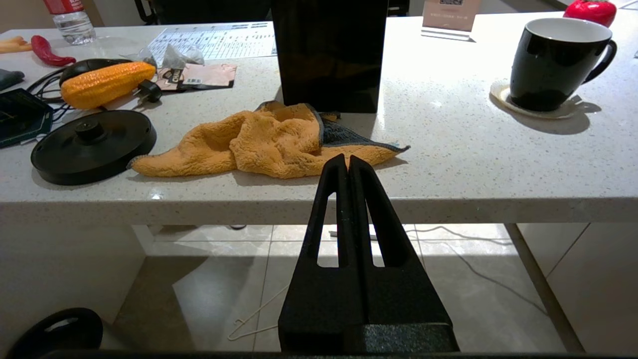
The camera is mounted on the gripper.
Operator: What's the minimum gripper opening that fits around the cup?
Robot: ~4.5 inches
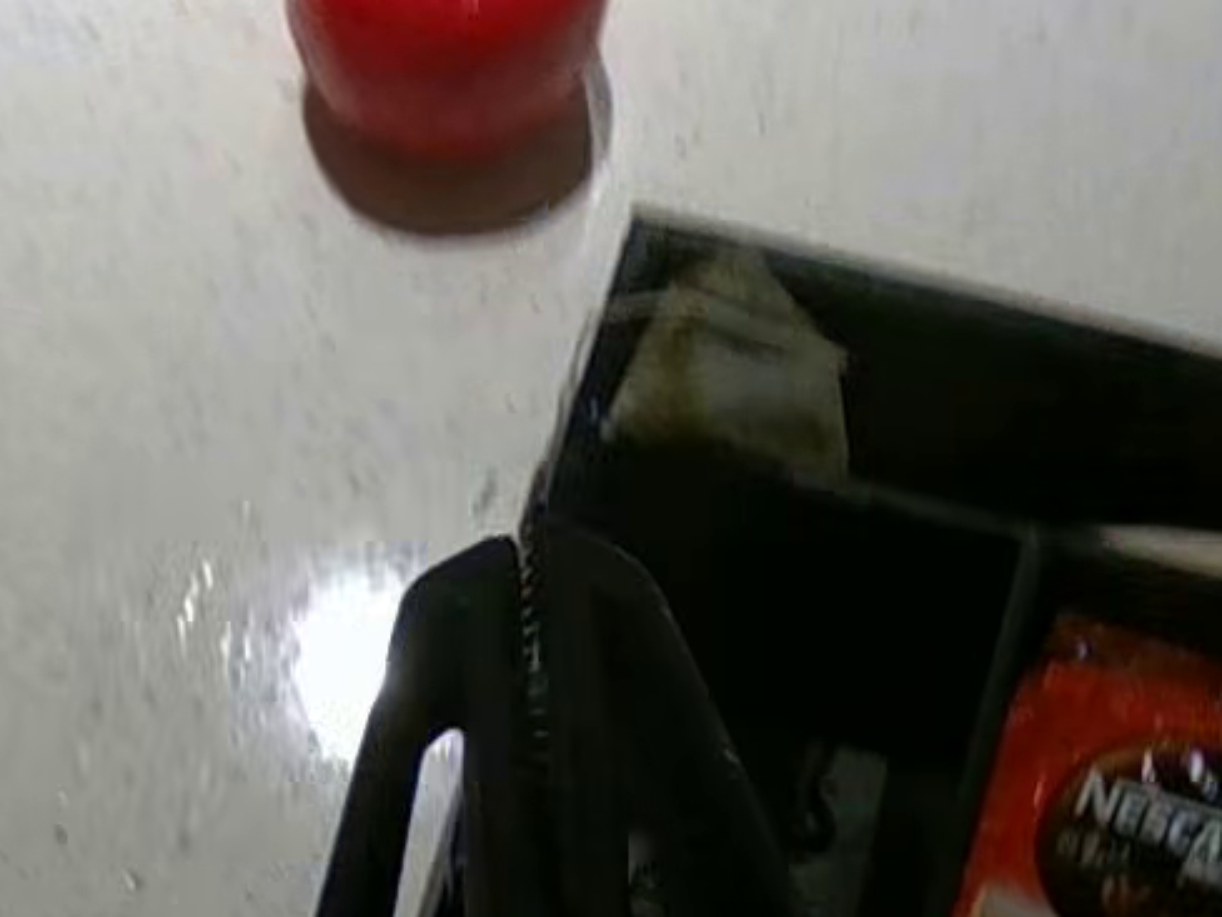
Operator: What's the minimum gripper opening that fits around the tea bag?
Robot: ~1.4 inches
